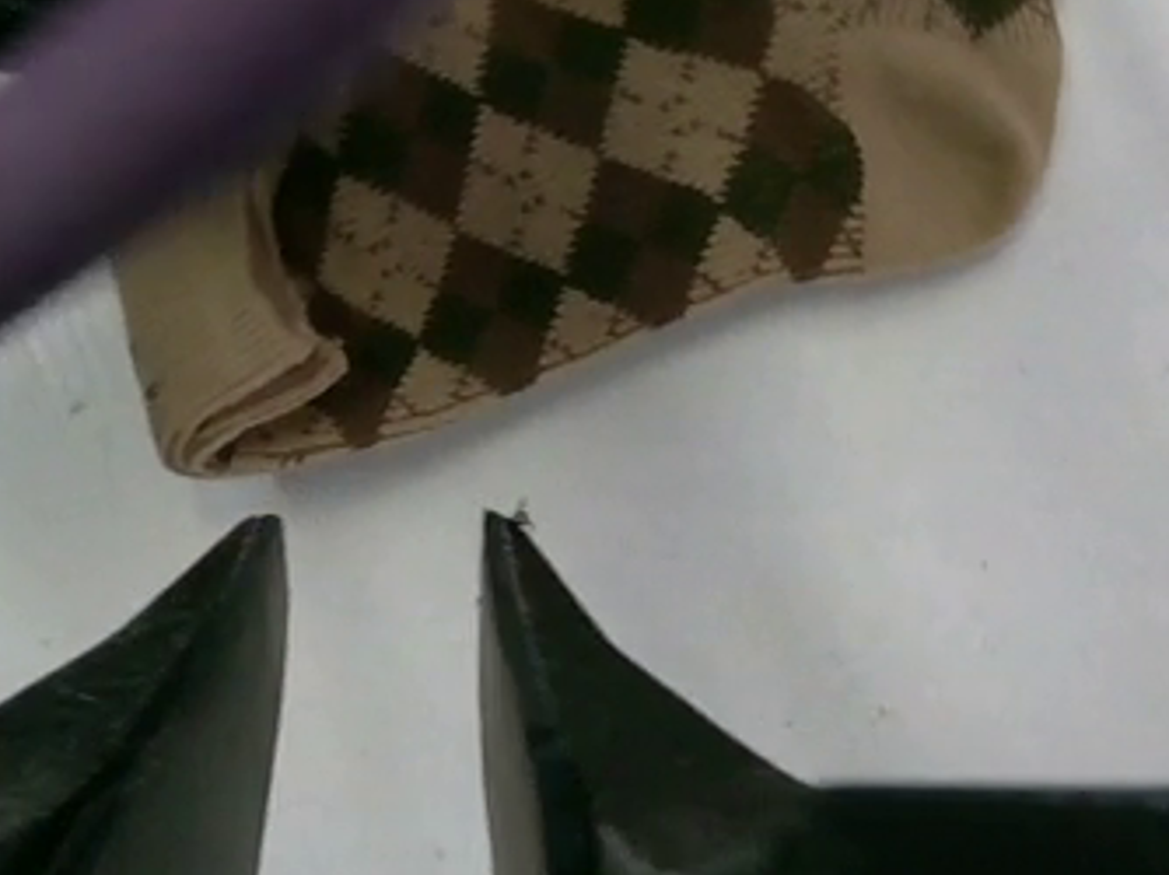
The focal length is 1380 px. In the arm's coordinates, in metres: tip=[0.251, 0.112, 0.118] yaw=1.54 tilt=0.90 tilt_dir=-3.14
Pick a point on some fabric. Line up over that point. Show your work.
Fabric: at (761, 68)
Going straight down, the gripper lands at: (431, 495)
Offset right in the picture ≈ 0.061 m
Offset up in the picture ≈ 0.079 m
Picture right, in the arm's axes = (cos(yaw), sin(yaw)) = (cos(1.54), sin(1.54)) = (0.031, 1.000)
Picture up, in the arm's axes = (-sin(yaw), cos(yaw)) = (-1.000, 0.031)
Move = offset right × picture right + offset up × picture up = 0.061 × (0.031, 1.000) + 0.079 × (-1.000, 0.031) = (-0.077, 0.063) m
Goal = tip + move = (0.251, 0.112) + (-0.077, 0.063) = (0.174, 0.175) m
Distance to move = √((-0.077)² + 0.063²) = 0.099 m
Lined up before moving (within 0.02 m)? 0.099 ≥ 0.02, so no
